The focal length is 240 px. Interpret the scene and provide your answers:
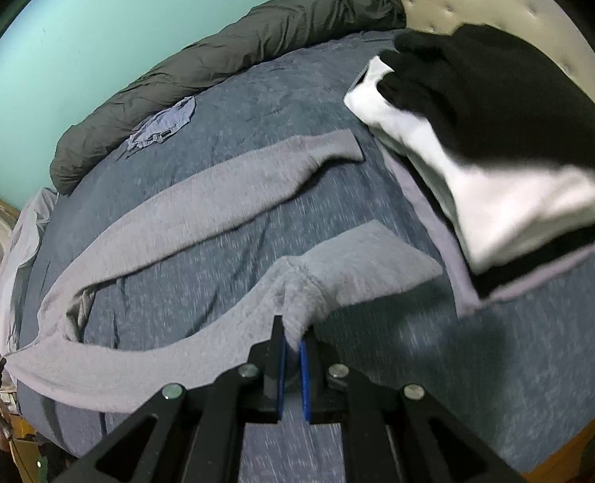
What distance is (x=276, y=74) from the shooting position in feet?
2.030

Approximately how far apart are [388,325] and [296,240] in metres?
0.160

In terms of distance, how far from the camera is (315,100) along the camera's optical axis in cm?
47.9

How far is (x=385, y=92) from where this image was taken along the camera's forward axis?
21.9 centimetres

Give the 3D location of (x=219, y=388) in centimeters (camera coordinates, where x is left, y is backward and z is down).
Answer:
(2.5, -6.5, 4.7)

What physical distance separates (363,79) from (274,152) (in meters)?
0.196

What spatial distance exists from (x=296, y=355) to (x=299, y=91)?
0.596 m

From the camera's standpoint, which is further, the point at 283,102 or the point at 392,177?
the point at 283,102

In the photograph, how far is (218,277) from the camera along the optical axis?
0.333 metres

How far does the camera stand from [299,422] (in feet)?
0.638

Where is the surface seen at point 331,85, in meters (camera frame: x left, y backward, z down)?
(-0.080, -0.492, -0.373)

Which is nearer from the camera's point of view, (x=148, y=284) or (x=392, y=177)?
(x=392, y=177)

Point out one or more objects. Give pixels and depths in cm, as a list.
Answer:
- small blue garment [165,124]: 66.7 cm
- bed [331,88]: 48.4 cm
- grey trousers [181,211]: 40.6 cm

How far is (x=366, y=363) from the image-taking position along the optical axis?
20.5cm

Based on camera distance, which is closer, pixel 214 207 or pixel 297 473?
pixel 297 473

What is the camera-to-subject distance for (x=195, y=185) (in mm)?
429

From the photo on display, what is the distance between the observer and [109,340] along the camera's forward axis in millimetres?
343

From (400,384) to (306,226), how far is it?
224 millimetres
